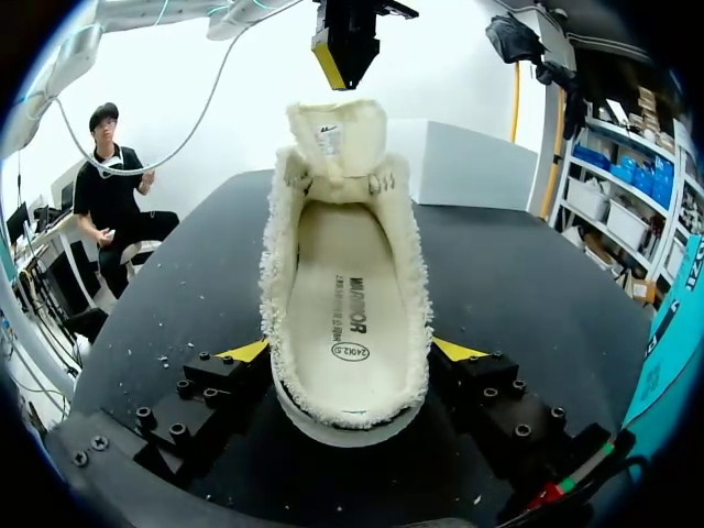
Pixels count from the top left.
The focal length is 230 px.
Query: Give the depth of point (x=240, y=309) relative to the camera. A rough figure will do.
Result: ~153 millimetres
Query: Give the depth of point (x=536, y=241) relative to the camera. A rough figure will do.
Result: ~282 millimetres
Query: Give the depth of point (x=376, y=64) relative to the camera. A rough figure will do.
Result: ~1096 millimetres
Query: Give the depth of point (x=418, y=79) relative to the camera. A rough figure will do.
Result: ~1159 millimetres
Query: Give the depth of point (x=185, y=117) relative to the camera. A rough figure will do.
Result: ~987 millimetres
Query: Give the depth of point (x=314, y=307) relative to the camera. A rough figure will do.
Result: ~117 millimetres
Query: What's the z-distance of point (x=262, y=182) from the camera? A rough figure will do.
Result: ~479 millimetres
